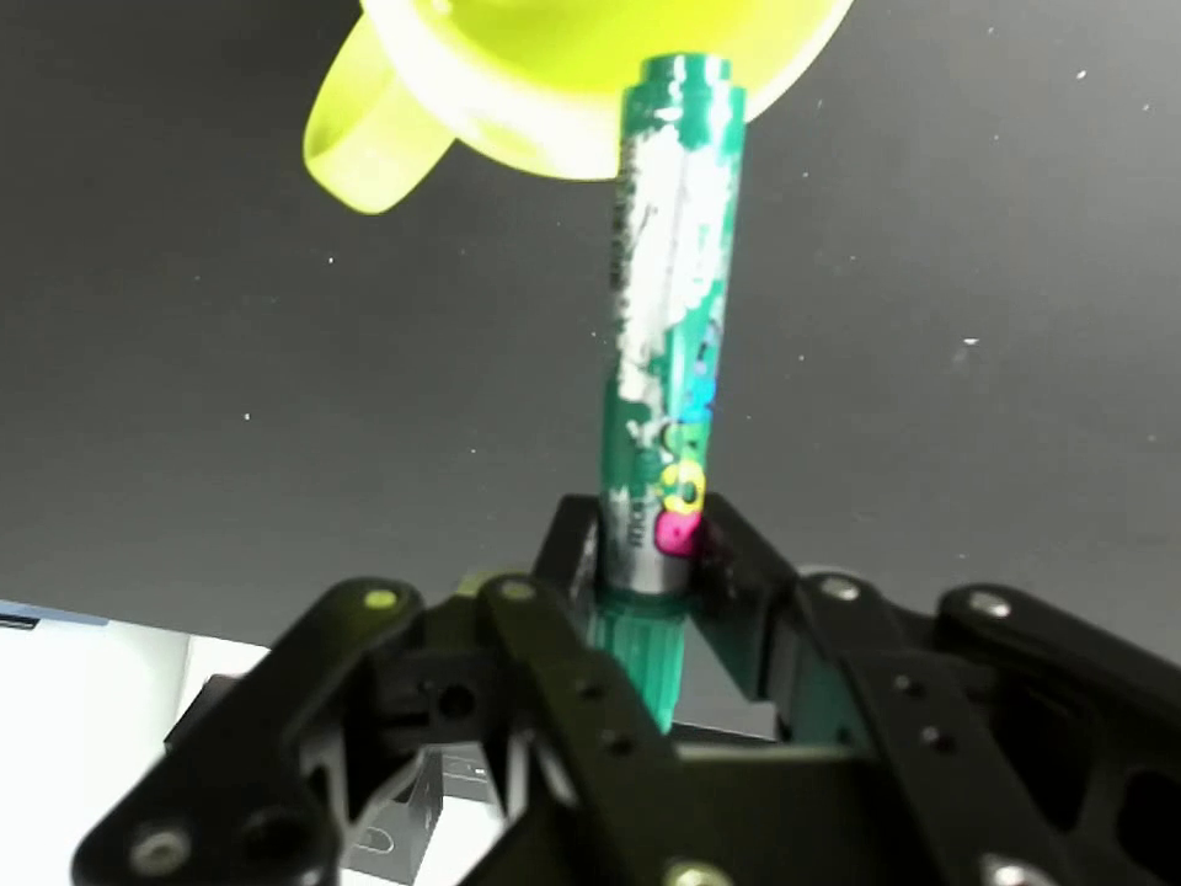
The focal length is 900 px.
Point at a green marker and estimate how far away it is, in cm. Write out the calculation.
Position in the image: (682, 127)
Edge pixels: (607, 387), (712, 394)
Apparent span = sqrt((712 - 607)**2 + (394 - 387)**2) = 105 px
True span ~ 1.7 cm
Distance from the camera = focal length * true span / apparent span = 900 * 1.7 / 105 = 14.6 cm
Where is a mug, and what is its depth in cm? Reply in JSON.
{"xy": [502, 75], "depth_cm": 18.0}
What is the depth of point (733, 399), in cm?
33.7
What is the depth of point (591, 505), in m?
0.160
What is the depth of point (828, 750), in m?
0.095
